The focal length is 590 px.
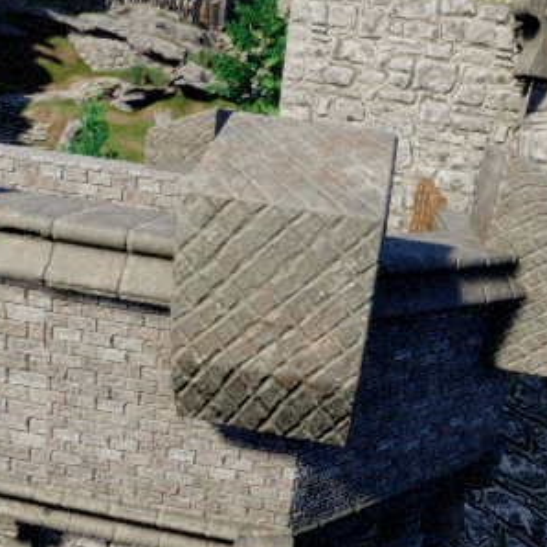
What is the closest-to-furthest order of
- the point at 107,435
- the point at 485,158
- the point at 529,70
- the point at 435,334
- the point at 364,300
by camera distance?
the point at 364,300, the point at 107,435, the point at 435,334, the point at 485,158, the point at 529,70

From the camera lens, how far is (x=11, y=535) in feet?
19.0

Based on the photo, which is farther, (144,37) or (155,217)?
(144,37)

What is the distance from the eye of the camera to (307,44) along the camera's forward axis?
11679 millimetres

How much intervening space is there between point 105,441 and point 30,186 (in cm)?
526

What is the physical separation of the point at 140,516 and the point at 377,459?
2.28 m

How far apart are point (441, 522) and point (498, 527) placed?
441 centimetres

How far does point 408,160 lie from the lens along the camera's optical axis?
38.6 ft

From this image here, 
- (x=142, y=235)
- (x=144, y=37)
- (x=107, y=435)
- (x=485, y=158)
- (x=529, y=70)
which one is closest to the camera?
(x=142, y=235)

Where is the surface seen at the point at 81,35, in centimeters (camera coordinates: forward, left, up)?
(4335, 1347, 1673)

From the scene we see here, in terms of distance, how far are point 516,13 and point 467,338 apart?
640 centimetres

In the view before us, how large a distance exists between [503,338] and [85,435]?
4.29 metres

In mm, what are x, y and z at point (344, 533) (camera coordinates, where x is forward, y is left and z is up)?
(5851, -732, -2666)

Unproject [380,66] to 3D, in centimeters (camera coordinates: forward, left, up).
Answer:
(1148, -210, 396)

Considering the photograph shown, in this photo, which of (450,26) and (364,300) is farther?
(450,26)

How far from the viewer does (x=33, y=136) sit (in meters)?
35.5

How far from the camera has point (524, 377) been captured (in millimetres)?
10234

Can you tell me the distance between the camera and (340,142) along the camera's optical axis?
4505 millimetres

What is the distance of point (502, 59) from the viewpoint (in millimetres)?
11044

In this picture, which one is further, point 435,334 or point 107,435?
point 435,334

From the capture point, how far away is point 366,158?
431cm

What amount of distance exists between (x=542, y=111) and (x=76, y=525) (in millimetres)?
9288

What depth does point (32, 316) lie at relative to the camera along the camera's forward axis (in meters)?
5.02
